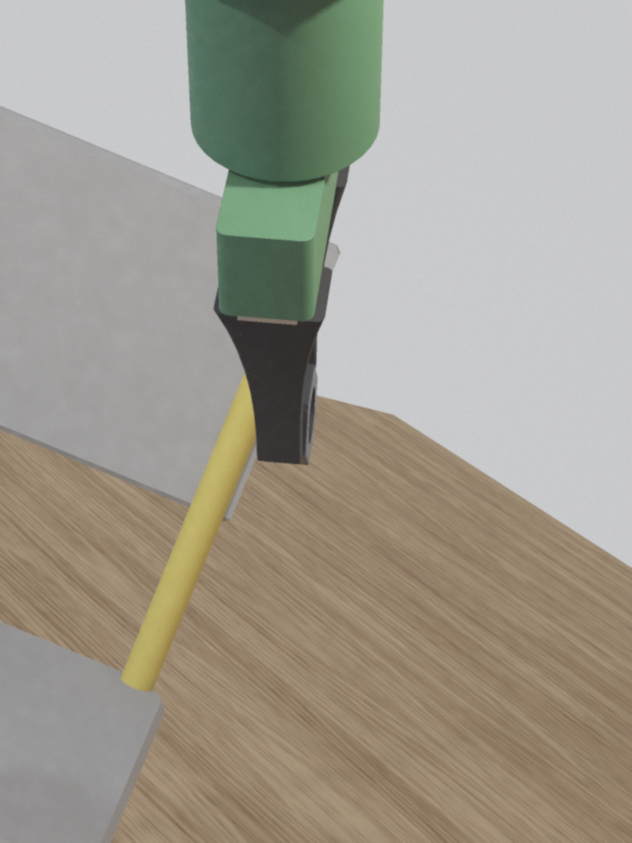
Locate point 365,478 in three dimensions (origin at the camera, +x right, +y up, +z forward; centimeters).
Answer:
(11.8, -13.6, 532.9)

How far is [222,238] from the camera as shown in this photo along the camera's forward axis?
2.146ft

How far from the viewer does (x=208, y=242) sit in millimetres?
1751

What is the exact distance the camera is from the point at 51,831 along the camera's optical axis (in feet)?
4.82

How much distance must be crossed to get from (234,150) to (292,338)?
0.218 feet

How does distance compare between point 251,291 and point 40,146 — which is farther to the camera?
point 40,146

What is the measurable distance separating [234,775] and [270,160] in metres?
2.48

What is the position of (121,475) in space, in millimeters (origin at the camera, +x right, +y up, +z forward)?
(-155, -43, 1788)

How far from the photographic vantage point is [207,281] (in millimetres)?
1757

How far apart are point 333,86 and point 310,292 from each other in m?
0.06

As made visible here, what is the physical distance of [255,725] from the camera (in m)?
3.31

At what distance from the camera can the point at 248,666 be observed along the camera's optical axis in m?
3.57

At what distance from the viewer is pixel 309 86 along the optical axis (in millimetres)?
641

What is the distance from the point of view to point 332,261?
174.8 centimetres

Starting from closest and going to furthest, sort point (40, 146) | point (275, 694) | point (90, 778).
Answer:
point (90, 778) → point (40, 146) → point (275, 694)

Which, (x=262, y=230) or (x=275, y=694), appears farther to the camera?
(x=275, y=694)

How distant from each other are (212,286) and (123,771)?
0.39 metres

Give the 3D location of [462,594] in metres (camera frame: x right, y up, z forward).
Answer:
(0.300, -0.356, 4.597)

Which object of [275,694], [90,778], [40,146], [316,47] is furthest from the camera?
[275,694]

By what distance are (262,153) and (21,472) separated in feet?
11.57

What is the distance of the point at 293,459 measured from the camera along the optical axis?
2.486 ft

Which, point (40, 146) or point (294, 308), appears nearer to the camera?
point (294, 308)

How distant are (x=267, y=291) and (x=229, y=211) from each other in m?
0.03
